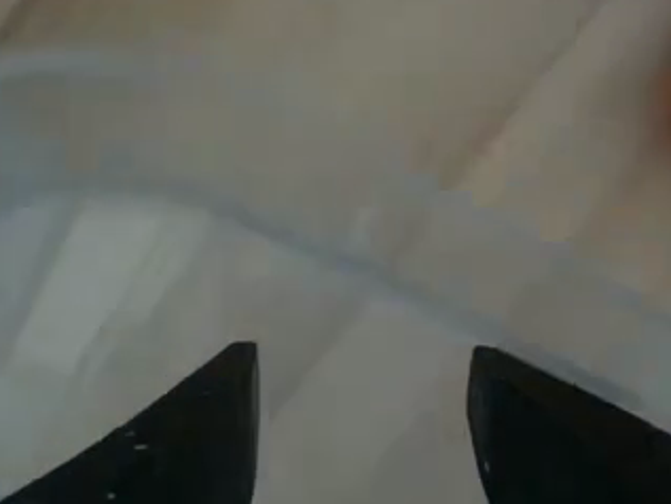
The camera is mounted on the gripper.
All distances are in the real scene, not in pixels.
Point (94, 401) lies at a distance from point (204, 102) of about 0.108 meters.
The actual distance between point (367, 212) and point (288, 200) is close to 0.028 meters.
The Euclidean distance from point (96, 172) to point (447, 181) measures 0.115 meters.
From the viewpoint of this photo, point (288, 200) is 0.224 meters away.
